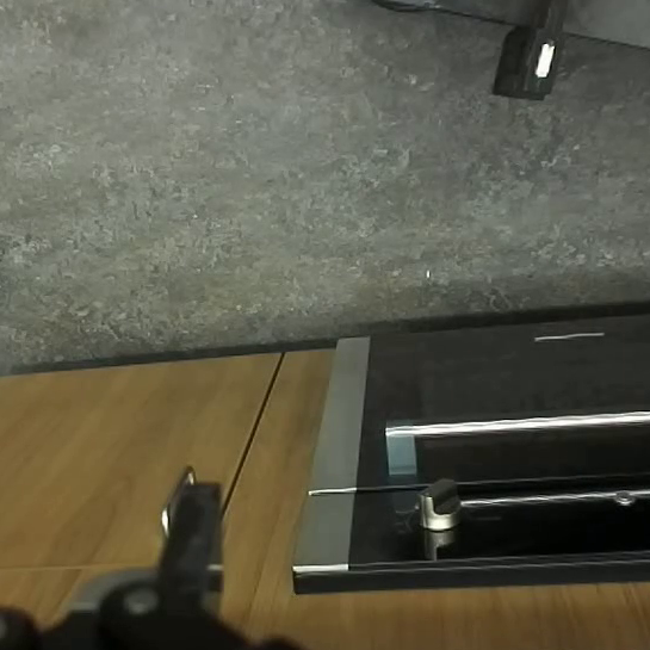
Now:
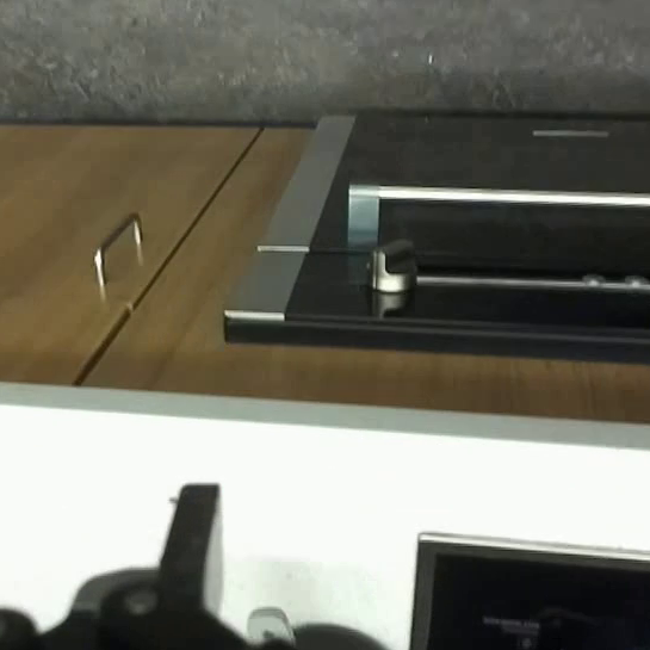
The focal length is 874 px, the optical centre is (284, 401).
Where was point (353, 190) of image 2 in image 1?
[389, 431]
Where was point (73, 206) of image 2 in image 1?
[125, 457]
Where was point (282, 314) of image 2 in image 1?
[345, 564]
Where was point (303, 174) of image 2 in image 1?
[334, 405]
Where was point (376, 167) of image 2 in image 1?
[401, 398]
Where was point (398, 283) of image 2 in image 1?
[447, 521]
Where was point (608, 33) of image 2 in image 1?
[586, 237]
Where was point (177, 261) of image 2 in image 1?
[232, 508]
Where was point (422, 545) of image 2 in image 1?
out of view
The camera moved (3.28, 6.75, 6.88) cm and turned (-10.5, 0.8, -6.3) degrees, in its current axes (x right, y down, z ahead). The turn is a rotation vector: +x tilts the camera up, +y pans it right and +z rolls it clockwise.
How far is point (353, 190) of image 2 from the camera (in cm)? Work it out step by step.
In image 1: (389, 431)
Lens distortion: small
Corrected for the turn = (389, 431) rotated by (10.5, -0.8, 6.3) degrees = (382, 281)
Shift in y = 281 - 190 = 91 px
Pixels from centre = 281 - 401 = -120 px
Depth = (focal length * move down - pixels from centre * move ahead) / shift = (874 * 6.75 - (-120) * 6.88) / 91 = (5899.5 - (-825.6)) / 91 = 6725.1 / 91 = 73.9 cm
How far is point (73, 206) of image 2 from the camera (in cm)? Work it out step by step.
In image 1: (125, 457)
Lens distortion: small
Corrected for the turn = (125, 457) rotated by (10.5, -0.8, 6.3) degrees = (115, 278)
Shift in y = 278 - 206 = 72 px
Pixels from centre = 278 - 401 = -123 px
Depth = (focal length * move down - pixels from centre * move ahead) / shift = (874 * 6.75 - (-123) * 6.88) / 72 = (5899.5 - (-846.24)) / 72 = 6745.74 / 72 = 93.7 cm
